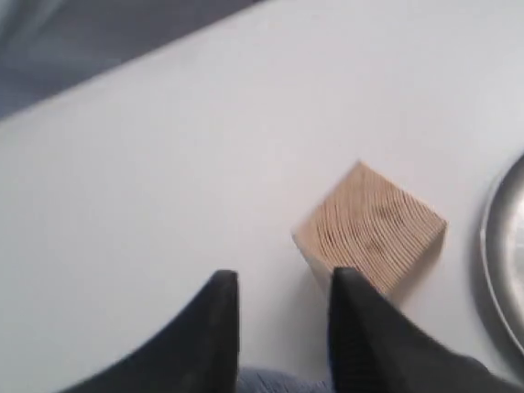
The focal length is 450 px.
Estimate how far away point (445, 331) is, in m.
0.36
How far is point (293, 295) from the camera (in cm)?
40.8
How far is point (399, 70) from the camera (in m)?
0.48
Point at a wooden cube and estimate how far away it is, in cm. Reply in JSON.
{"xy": [374, 234], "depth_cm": 32.0}
